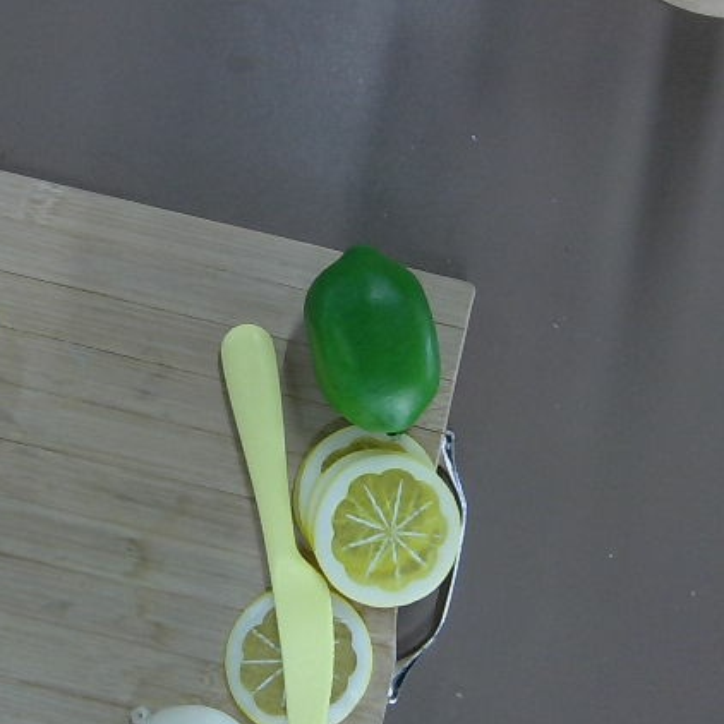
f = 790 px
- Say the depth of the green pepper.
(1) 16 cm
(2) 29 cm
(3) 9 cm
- 2
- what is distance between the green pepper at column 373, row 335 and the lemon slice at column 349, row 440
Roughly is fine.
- 5 cm
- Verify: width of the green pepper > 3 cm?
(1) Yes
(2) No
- 1
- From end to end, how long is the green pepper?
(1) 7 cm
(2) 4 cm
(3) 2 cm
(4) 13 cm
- 1
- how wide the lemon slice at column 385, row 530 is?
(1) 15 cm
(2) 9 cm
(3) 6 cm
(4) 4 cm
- 3
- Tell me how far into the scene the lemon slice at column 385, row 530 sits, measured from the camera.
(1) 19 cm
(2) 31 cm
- 2
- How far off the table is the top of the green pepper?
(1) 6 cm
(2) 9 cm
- 1
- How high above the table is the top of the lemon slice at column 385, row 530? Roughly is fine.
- 3 cm
